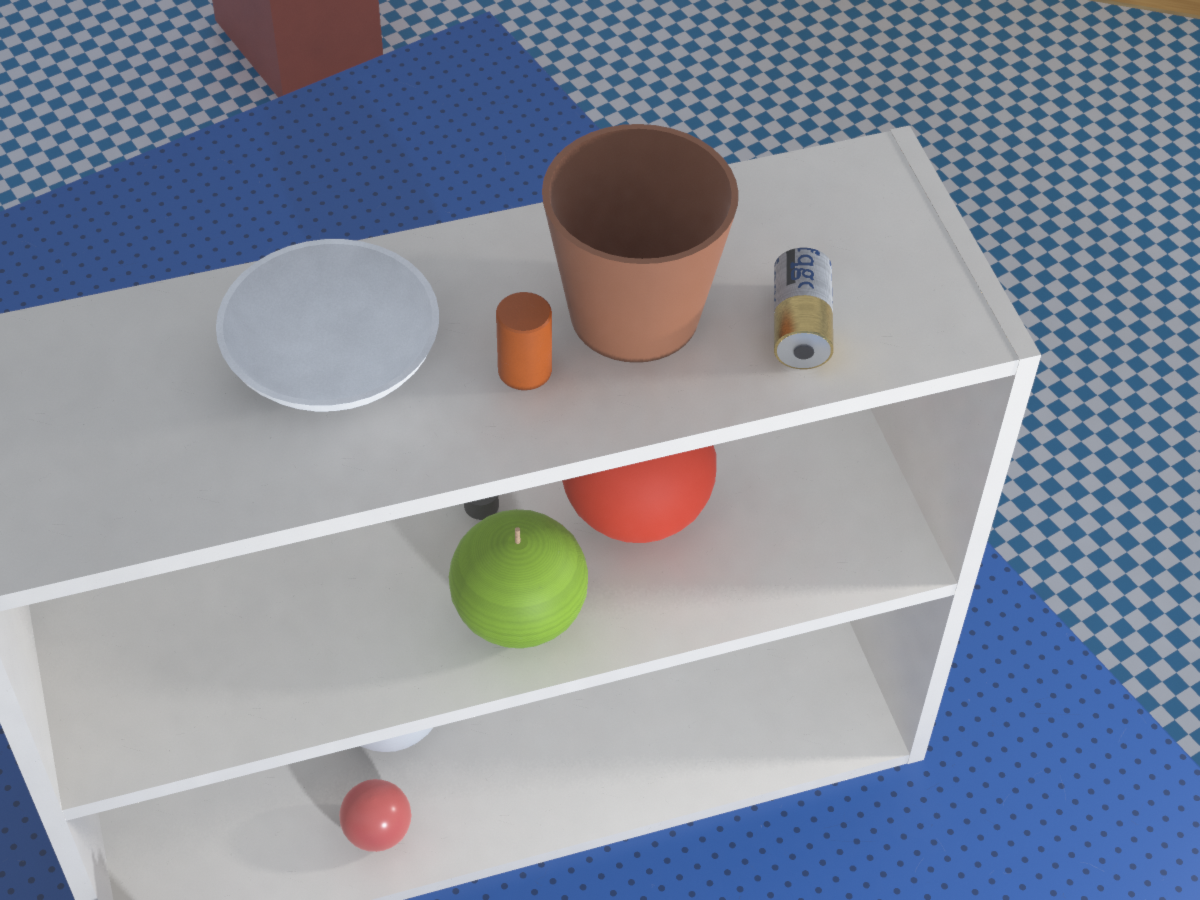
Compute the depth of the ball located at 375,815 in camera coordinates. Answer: It's about 111.1 cm away.
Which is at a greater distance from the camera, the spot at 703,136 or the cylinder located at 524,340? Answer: I think the spot at 703,136.
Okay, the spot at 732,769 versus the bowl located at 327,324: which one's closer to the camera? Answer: The bowl located at 327,324 is in front.
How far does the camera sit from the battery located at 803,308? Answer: Around 88.5 cm.
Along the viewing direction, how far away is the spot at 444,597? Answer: Depth: 103.3 cm.
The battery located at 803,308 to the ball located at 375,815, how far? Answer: They're about 40.5 cm apart.
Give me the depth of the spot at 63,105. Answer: 253.2 cm.
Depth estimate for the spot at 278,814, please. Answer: 115.2 cm.
